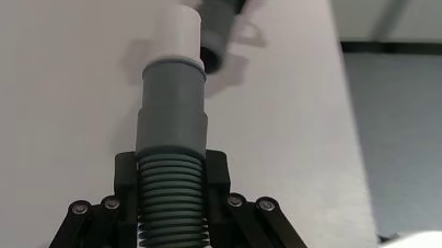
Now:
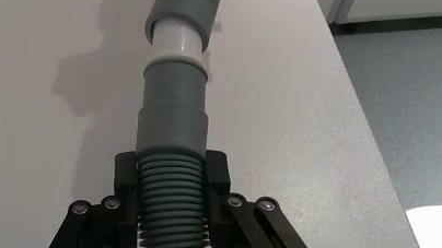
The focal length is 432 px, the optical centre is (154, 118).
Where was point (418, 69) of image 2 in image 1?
out of view
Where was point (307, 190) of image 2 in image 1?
[297, 195]
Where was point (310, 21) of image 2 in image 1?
[325, 51]
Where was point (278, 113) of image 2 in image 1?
[283, 128]
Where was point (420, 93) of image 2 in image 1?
out of view
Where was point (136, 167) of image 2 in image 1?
on the gripper
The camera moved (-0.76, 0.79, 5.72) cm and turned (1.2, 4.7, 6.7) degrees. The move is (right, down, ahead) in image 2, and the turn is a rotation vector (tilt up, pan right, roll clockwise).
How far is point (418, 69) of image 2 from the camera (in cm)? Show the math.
Match in image 1: out of view, so can't triangulate
Depth ≈ 115.6 cm
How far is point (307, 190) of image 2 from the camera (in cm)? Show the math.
Match in image 1: (297, 195)
Lens distortion: small
Corrected for the turn = (297, 195) rotated by (-1.2, -4.7, -6.7) degrees = (267, 188)
Disparity in x = 267 - 307 = -40 px
Pixels from centre = 267 - 154 = 113 px
Depth = (focal length × move right - pixels from centre × move ahead) / disparity = (432 × (-0.76) - 113 × 5.72) / (-40) = (-328.32 - 646.36) / (-40) = -974.68 / (-40) = 24.4 cm
